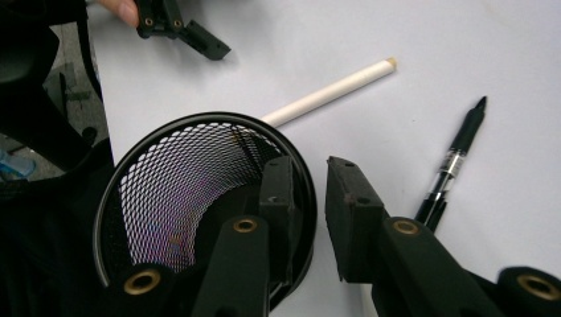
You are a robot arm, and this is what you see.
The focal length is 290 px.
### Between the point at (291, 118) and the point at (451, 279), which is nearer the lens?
It's the point at (451, 279).

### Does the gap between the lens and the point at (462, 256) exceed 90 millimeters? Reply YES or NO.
YES

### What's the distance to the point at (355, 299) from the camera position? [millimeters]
I'd estimate 180 millimeters.

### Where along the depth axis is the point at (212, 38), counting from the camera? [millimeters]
Depth: 244 millimeters.

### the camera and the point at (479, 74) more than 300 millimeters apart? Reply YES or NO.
NO

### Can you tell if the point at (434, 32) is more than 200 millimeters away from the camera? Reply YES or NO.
YES

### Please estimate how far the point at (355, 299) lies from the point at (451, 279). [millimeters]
Straight line: 143 millimeters.

